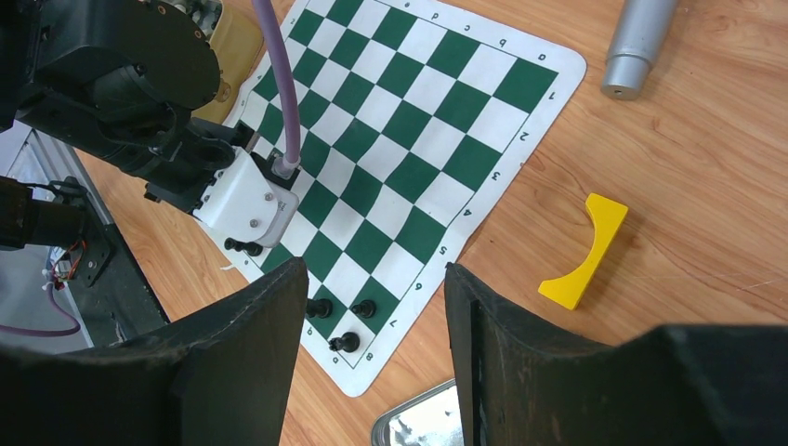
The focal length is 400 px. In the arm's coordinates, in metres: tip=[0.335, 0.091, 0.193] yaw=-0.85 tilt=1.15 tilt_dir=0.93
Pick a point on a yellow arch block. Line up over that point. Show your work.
Yellow arch block: at (562, 290)
Spot straight below the gripper: (482, 290)
Offset right in the picture ≈ 0.058 m
Offset up in the picture ≈ -0.003 m
Picture right, in the arm's axes = (cos(yaw), sin(yaw)) = (cos(-0.85), sin(-0.85)) = (0.660, -0.751)
Picture up, in the arm's axes = (-sin(yaw), cos(yaw)) = (0.751, 0.660)
Move = offset right × picture right + offset up × picture up = 0.058 × (0.660, -0.751) + (-0.003) × (0.751, 0.660) = (0.036, -0.046) m
New position = tip + move = (0.335, 0.091) + (0.036, -0.046) = (0.371, 0.045) m
Distance to move = √(0.036² + (-0.046)²) = 0.058 m
Lined up already (within 0.02 m)? 0.058 ≥ 0.02, so no
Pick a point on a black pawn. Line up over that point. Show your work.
Black pawn: at (346, 343)
Spot straight below the gripper: (482, 290)
Offset right in the picture ≈ -0.118 m
Offset up in the picture ≈ -0.043 m
Picture right, in the arm's axes = (cos(yaw), sin(yaw)) = (cos(-0.85), sin(-0.85)) = (0.660, -0.751)
Picture up, in the arm's axes = (-sin(yaw), cos(yaw)) = (0.751, 0.660)
Move = offset right × picture right + offset up × picture up = -0.118 × (0.660, -0.751) + (-0.043) × (0.751, 0.660) = (-0.110, 0.060) m
New position = tip + move = (0.335, 0.091) + (-0.110, 0.060) = (0.225, 0.151) m
Distance to move = √((-0.110)² + 0.060²) = 0.125 m
Lined up already (within 0.02 m)? 0.125 ≥ 0.02, so no
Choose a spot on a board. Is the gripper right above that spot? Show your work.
Board: at (436, 90)
Spot straight below the gripper: (482, 290)
Offset right in the picture ≈ -0.031 m
Offset up in the picture ≈ 0.175 m
Picture right, in the arm's axes = (cos(yaw), sin(yaw)) = (cos(-0.85), sin(-0.85)) = (0.660, -0.751)
Picture up, in the arm's axes = (-sin(yaw), cos(yaw)) = (0.751, 0.660)
Move = offset right × picture right + offset up × picture up = -0.031 × (0.660, -0.751) + 0.175 × (0.751, 0.660) = (0.111, 0.139) m
New position = tip + move = (0.335, 0.091) + (0.111, 0.139) = (0.446, 0.230) m
Distance to move = √(0.111² + 0.139²) = 0.178 m
Lined up (within 0.02 m)? 0.178 ≥ 0.02, so no
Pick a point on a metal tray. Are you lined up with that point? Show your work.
Metal tray: at (422, 423)
Spot straight below the gripper: (482, 290)
Offset right in the picture ≈ -0.052 m
Offset up in the picture ≈ -0.100 m
Picture right, in the arm's axes = (cos(yaw), sin(yaw)) = (cos(-0.85), sin(-0.85)) = (0.660, -0.751)
Picture up, in the arm's axes = (-sin(yaw), cos(yaw)) = (0.751, 0.660)
Move = offset right × picture right + offset up × picture up = -0.052 × (0.660, -0.751) + (-0.100) × (0.751, 0.660) = (-0.109, -0.027) m
New position = tip + move = (0.335, 0.091) + (-0.109, -0.027) = (0.226, 0.064) m
Distance to move = √((-0.109)² + (-0.027)²) = 0.112 m
Lined up (within 0.02 m)? 0.112 ≥ 0.02, so no
